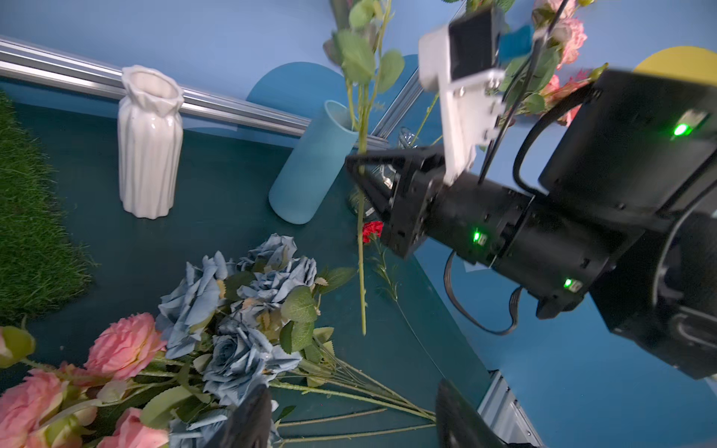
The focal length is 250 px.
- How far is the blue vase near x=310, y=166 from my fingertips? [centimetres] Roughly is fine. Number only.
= 37
